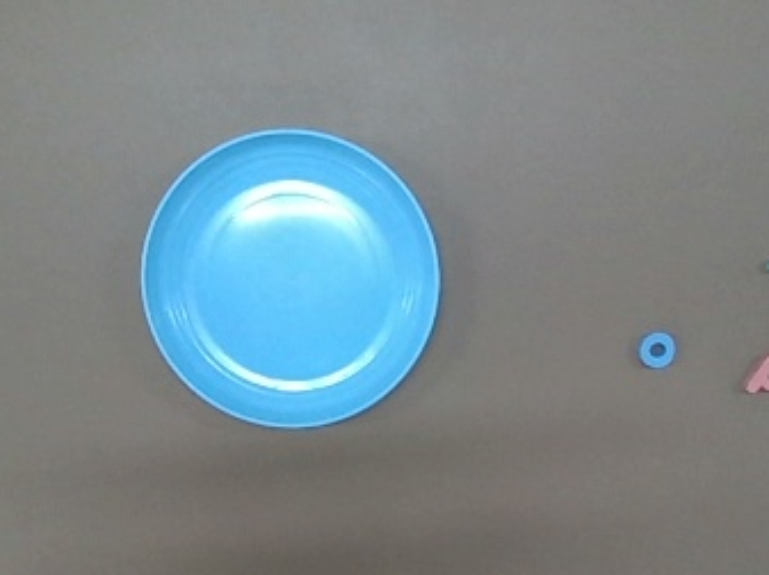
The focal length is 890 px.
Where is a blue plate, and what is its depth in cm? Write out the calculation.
Location: (293, 277)
Opposite edges: (142, 279), (439, 279)
Apparent size = 439 - 142 = 297 px
Physical size ~ 19.7 cm
Distance from the camera = focal length * physical size / apparent size = 890 * 19.7 / 297 = 59.0 cm
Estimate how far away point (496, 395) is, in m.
0.628
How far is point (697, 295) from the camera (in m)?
0.617
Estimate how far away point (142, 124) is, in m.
0.590
